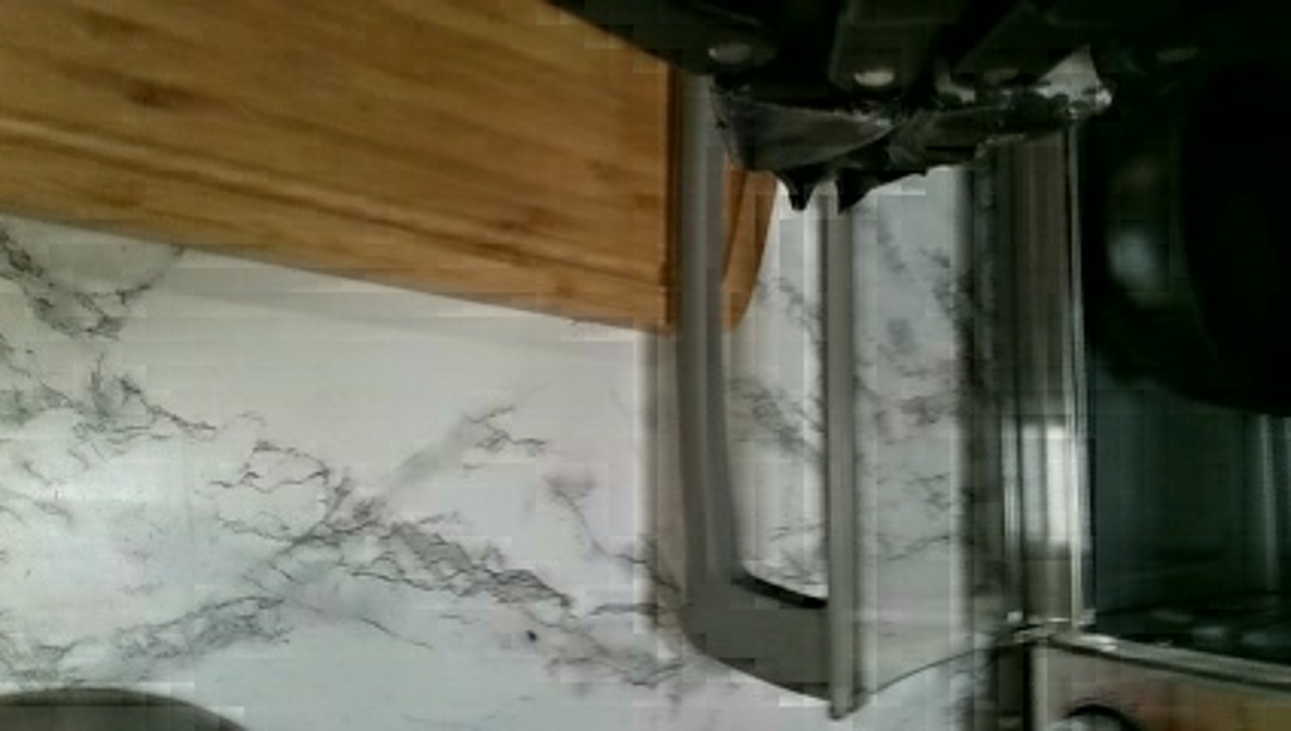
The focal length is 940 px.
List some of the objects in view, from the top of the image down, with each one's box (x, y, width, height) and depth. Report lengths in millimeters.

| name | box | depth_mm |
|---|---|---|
| wooden cutting board | [0, 0, 773, 329] | 313 |
| dark round object | [1084, 55, 207, 359] | 386 |

